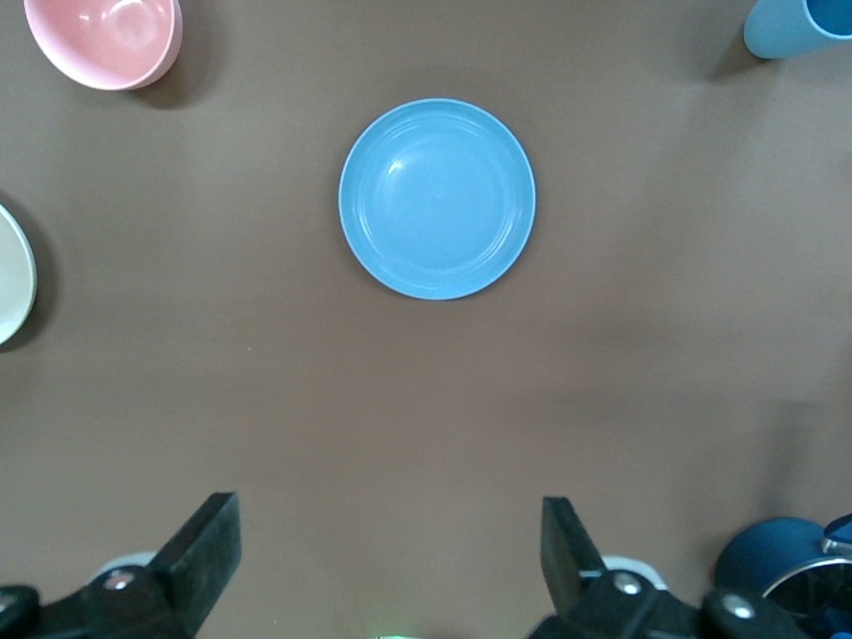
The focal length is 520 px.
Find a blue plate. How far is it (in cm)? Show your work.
Location: (438, 200)
Endpoints: (437, 99), (437, 300)
Span in the image = 300 - 99 = 201 px
Real span ≈ 20.2 cm
Distance from the camera = focal length × real span / span in the image = 520 × 20.2 / 201 = 52.3 cm
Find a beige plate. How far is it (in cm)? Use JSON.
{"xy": [12, 273], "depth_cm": 55.9}
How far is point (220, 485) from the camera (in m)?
0.626
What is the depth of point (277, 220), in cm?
55.3
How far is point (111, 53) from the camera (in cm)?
51.2
